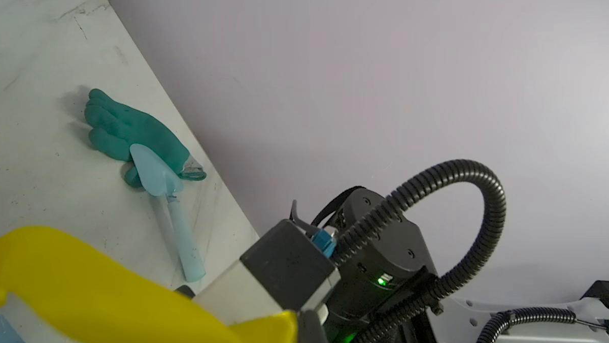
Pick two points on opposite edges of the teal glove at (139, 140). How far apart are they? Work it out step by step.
True size ≈ 20.4 cm
Endpoints: (84, 112), (205, 174)
Size in the image = √((205 − 84)² + (174 − 112)²) = 136 px
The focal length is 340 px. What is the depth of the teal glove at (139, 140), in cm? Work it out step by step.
Distance = focal length × true size / size in the image = 340 × 20.4 / 136 = 51.0 cm
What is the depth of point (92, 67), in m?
0.499
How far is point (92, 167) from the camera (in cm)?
41.8
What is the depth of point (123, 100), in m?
0.521
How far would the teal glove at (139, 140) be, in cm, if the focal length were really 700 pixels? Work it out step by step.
Distance = focal length × true size / size in the image = 700 × 20.4 / 136 = 105.0 cm
